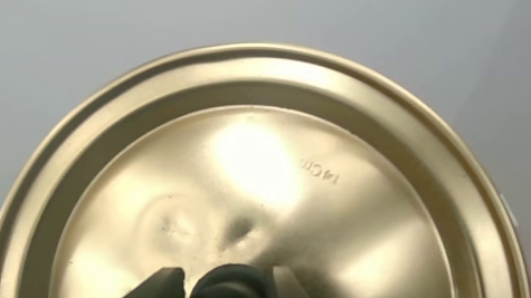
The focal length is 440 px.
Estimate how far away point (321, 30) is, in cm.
45.9
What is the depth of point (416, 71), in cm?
49.6
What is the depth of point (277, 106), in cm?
14.6
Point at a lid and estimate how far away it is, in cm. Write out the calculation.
Position in the image: (257, 155)
Endpoints: (13, 187), (524, 265)
Apparent size = sqrt((524 - 13)^2 + (265 - 187)^2) = 517 px
Actual size: about 16.0 cm
Distance = focal length * actual size / apparent size = 440 * 16.0 / 517 = 13.6 cm
